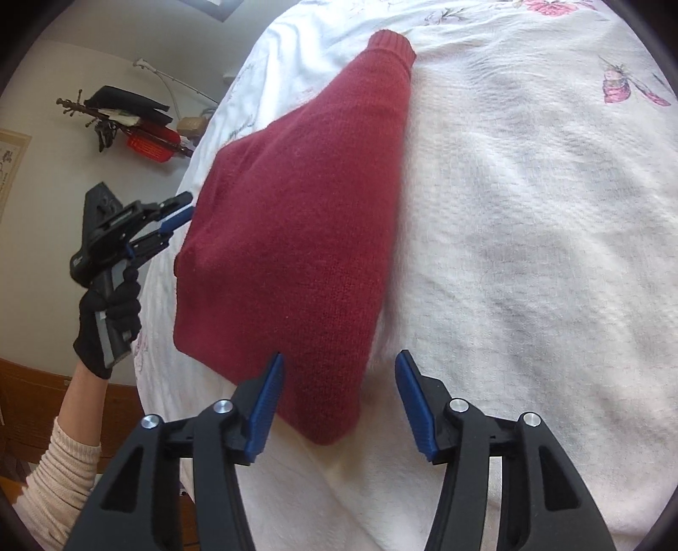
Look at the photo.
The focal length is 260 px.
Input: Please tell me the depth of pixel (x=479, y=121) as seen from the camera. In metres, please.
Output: approx. 0.137m
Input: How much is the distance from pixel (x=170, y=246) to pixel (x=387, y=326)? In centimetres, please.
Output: approx. 57.3cm
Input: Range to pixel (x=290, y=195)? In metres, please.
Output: approx. 0.146m
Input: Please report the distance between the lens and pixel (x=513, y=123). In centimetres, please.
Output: approx. 12.0cm
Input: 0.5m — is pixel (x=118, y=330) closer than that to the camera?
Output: yes
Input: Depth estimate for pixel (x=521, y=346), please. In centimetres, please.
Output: approx. 9.4cm
